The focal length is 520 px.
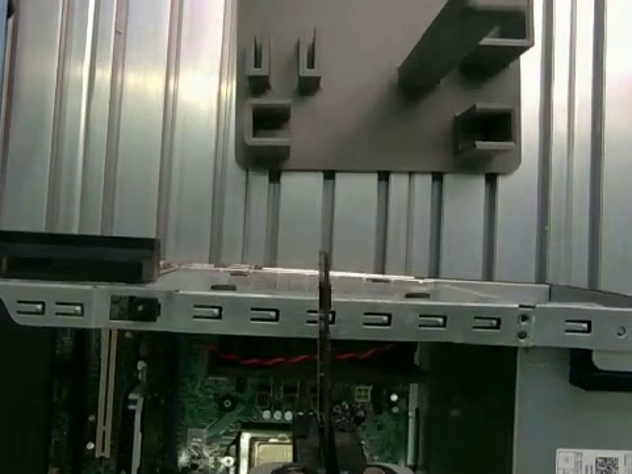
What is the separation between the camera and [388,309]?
20.7 centimetres

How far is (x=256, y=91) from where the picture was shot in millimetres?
367

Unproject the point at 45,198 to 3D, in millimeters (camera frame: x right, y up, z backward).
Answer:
(-193, 27, -361)

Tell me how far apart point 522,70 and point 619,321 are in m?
0.235

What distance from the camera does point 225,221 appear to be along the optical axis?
1.216 ft

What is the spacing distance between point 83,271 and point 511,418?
0.636 ft

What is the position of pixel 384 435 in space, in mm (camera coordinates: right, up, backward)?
(47, -137, -366)

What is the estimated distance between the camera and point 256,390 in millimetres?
356

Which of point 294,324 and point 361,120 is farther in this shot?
point 361,120

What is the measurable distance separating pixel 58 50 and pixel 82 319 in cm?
25.4

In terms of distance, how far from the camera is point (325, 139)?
14.59 inches

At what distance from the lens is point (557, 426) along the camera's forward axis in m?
0.228

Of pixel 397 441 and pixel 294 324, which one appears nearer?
pixel 294 324

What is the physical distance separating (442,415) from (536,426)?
0.338 feet

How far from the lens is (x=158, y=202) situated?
367 millimetres

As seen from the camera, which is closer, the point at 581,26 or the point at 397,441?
the point at 397,441

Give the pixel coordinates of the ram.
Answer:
(322, 348)

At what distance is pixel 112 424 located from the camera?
33.8 centimetres
